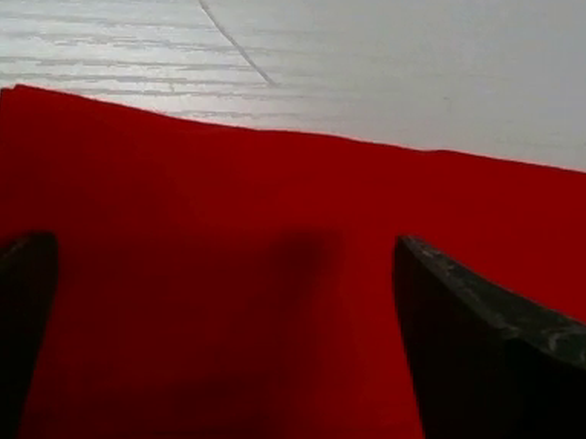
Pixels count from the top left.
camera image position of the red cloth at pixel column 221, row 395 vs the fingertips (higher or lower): lower
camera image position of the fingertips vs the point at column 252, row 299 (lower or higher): higher
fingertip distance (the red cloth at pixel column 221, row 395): 0.049m
